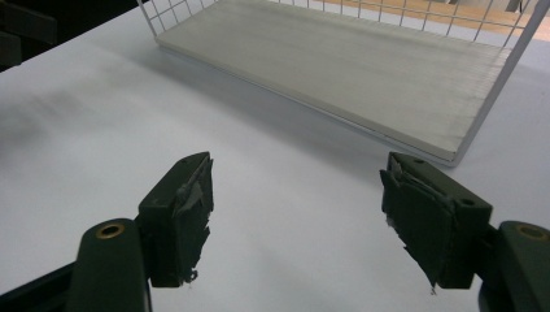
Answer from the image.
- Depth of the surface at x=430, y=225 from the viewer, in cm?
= 7.6
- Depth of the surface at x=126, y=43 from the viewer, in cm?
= 42.3
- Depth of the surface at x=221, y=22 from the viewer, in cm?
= 38.8
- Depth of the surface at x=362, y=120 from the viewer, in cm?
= 23.6
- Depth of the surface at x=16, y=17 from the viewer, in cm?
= 25.6
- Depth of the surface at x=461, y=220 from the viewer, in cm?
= 6.8
